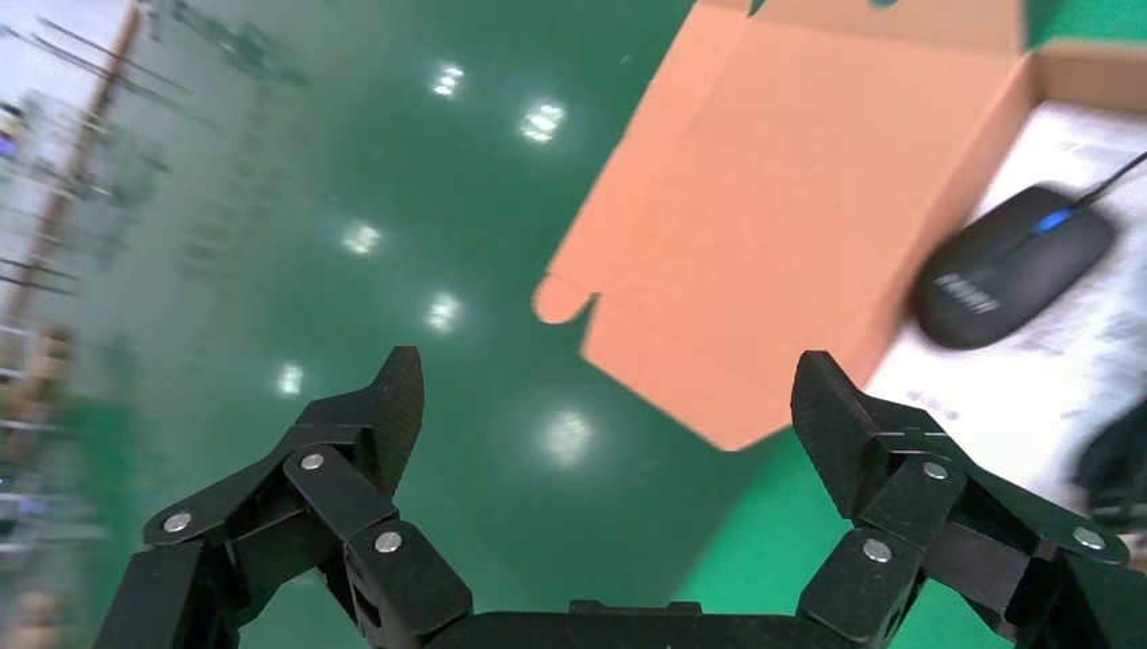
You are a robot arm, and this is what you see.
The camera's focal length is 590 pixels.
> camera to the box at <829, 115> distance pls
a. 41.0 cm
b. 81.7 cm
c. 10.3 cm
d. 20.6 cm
a
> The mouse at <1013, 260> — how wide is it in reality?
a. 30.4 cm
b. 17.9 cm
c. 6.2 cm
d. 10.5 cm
c
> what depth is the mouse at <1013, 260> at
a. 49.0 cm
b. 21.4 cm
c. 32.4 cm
c
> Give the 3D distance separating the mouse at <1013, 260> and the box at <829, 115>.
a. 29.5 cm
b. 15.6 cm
b
